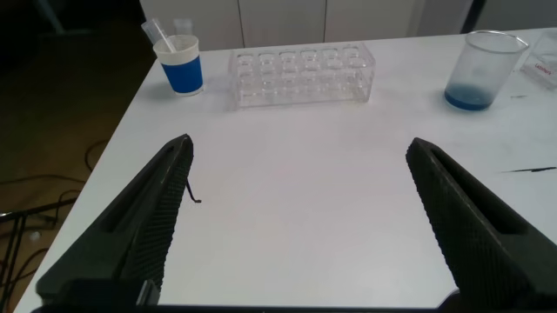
Query: what is distance of point (252, 148) to the camera
(in centimeters)
Result: 42.2 centimeters
Query: which one closer to camera, point (439, 78) or point (523, 258)?
Result: Point (523, 258)
Query: What's the extra depth of point (104, 119) beyond point (212, 84), in centimeters?
Result: 120.6 centimeters
Query: Now find how far point (212, 84) is from point (104, 119). (in centimeters)
Result: 153.6 centimeters
Query: Figure out whether point (42, 94) or point (382, 100) is nearer the camera.
Result: Point (382, 100)
Query: how far is it point (252, 148) to point (523, 258)
(in centimeters)
Result: 37.0 centimeters
